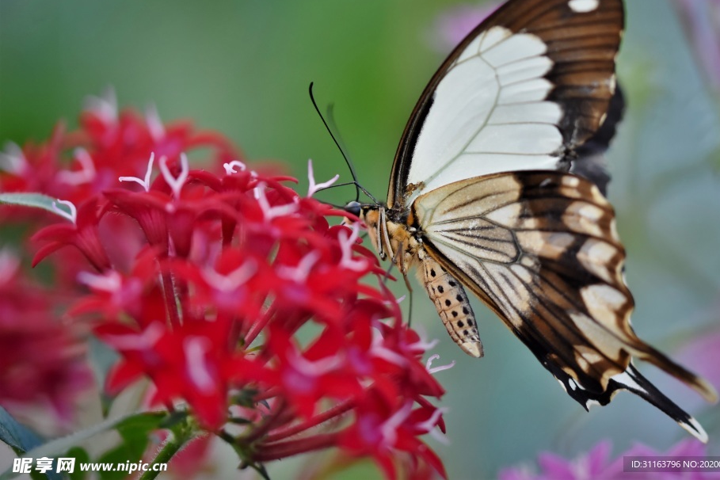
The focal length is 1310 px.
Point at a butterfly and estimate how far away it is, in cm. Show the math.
Location: (528, 191)
Edges: (502, 6), (586, 409)
Size in the image = sqrt((586 - 502)^2 + (409 - 6)^2) = 412 px
Real size: about 6.6 cm
Distance = focal length * real size / size in the image = 1310 * 6.6 / 412 = 21.0 cm
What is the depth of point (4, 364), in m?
0.206
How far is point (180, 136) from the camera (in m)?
0.215
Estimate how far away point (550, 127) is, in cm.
21.2
